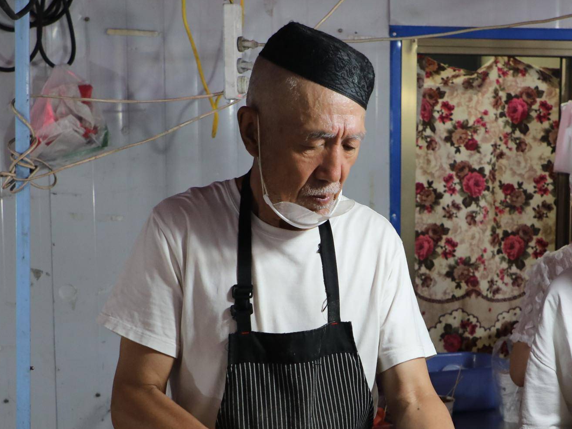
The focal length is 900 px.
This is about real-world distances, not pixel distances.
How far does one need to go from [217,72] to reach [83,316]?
1.24m

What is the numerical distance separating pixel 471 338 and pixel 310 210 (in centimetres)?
237

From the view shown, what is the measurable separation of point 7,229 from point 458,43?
2180 mm

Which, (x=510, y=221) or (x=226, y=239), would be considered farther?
(x=510, y=221)

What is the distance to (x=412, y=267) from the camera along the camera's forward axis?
4.20m

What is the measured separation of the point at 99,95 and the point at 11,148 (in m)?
0.43

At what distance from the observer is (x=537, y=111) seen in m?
4.23

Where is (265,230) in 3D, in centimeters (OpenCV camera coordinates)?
(-5, 4, 220)

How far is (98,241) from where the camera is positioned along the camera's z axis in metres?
4.09

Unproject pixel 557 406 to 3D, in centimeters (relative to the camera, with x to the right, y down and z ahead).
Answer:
(71, 50, 229)

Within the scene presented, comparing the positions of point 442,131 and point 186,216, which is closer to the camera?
point 186,216

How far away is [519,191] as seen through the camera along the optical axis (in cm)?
423

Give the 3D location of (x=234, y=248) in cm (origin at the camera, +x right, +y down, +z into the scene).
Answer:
(-12, 8, 218)

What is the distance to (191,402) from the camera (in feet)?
7.18

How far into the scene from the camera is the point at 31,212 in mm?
4084

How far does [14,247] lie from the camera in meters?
4.02

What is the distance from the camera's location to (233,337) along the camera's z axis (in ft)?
6.99

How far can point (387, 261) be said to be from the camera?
228 cm

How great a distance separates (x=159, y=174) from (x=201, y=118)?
0.31 m

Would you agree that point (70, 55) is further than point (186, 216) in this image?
Yes

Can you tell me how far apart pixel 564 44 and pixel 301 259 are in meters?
2.52
